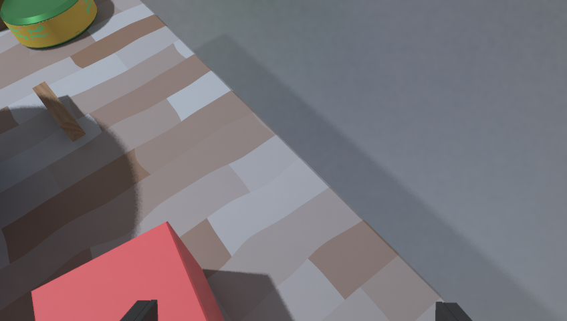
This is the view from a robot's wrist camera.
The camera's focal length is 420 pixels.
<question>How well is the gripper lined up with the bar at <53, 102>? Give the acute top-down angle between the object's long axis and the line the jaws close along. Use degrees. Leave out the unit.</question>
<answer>48</answer>
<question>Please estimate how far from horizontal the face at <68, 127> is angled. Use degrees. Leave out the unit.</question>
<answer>90</answer>
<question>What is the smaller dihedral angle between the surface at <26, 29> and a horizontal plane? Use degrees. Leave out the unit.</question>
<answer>90</answer>
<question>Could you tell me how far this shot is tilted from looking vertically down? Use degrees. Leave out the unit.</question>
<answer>38</answer>
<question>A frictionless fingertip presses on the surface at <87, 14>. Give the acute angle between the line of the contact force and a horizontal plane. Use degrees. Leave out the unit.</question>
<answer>0</answer>
